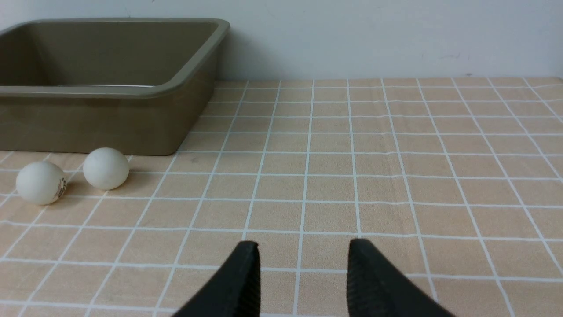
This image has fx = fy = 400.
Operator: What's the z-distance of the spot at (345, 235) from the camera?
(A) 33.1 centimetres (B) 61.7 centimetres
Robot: (A) 33.1 centimetres
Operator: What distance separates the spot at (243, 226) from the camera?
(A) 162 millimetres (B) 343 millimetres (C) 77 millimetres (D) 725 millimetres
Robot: (B) 343 millimetres
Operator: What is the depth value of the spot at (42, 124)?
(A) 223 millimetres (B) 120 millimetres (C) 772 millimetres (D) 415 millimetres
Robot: (D) 415 millimetres
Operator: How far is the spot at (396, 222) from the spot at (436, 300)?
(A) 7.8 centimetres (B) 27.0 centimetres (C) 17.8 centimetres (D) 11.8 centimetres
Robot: (A) 7.8 centimetres
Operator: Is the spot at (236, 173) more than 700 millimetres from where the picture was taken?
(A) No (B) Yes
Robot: (A) No
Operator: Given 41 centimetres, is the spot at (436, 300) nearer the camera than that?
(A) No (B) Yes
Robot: (B) Yes
